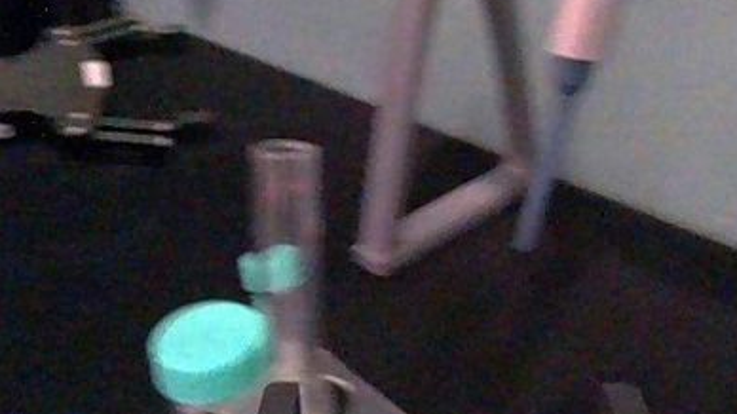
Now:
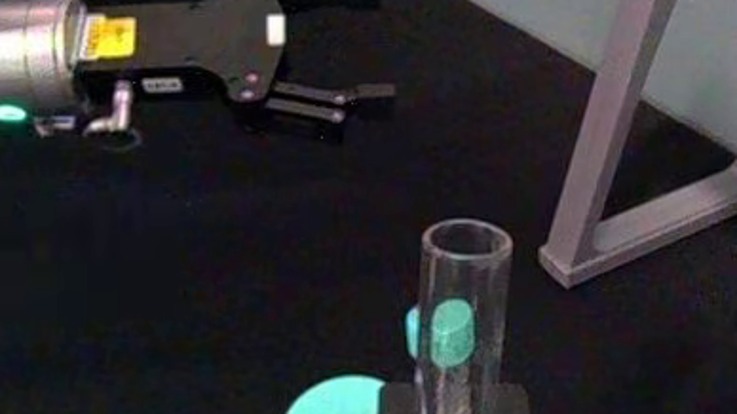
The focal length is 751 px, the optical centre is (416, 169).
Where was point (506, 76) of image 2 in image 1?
[304, 120]
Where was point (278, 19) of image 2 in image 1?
[95, 65]
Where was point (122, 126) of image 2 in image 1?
out of view
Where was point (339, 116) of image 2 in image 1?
[162, 141]
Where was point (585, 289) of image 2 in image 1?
[396, 275]
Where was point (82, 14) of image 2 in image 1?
out of view
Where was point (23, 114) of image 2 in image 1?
out of view
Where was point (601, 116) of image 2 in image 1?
[388, 121]
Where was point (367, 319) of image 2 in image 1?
hidden
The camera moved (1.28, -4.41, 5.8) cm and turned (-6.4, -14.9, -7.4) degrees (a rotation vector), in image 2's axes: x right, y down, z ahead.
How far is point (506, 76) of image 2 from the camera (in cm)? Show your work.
Match in image 1: (304, 120)
Lens distortion: small
Corrected for the turn = (304, 120) rotated by (6.4, 14.9, 7.4) degrees = (513, 33)
Shift in y = 33 − 76 = -43 px
Pixels from centre = 33 − 169 = -136 px
Depth = (focal length × move down − pixels from centre × move ahead) / shift = (751 × (-4.41) − (-136) × 5.8) / (-43) = (-3311.91 − (-788.8)) / (-43) = -2523.11 / (-43) = 58.7 cm
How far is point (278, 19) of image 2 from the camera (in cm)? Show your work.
Match in image 1: (95, 65)
Lens distortion: small
Corrected for the turn = (95, 65) rotated by (6.4, 14.9, 7.4) degrees = (322, -39)
Shift in y = -39 − 19 = -58 px
Pixels from centre = -39 − 169 = -208 px
Depth = (focal length × move down − pixels from centre × move ahead) / shift = (751 × (-4.41) − (-208) × 5.8) / (-58) = (-3311.91 − (-1206.4)) / (-58) = -2105.51 / (-58) = 36.3 cm
